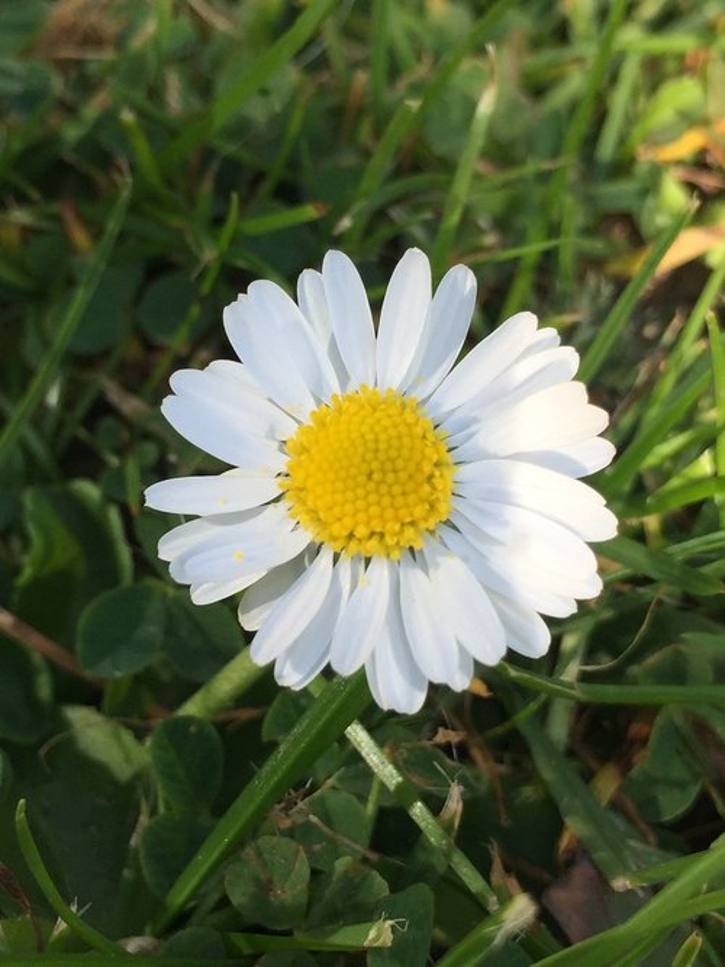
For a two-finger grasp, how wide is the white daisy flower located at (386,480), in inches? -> 1.0 inches
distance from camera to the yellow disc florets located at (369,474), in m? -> 0.080 metres
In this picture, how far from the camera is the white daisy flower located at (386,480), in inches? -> 3.1 inches
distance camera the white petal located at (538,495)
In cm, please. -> 8.0 centimetres
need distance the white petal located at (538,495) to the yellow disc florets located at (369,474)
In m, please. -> 0.009 metres
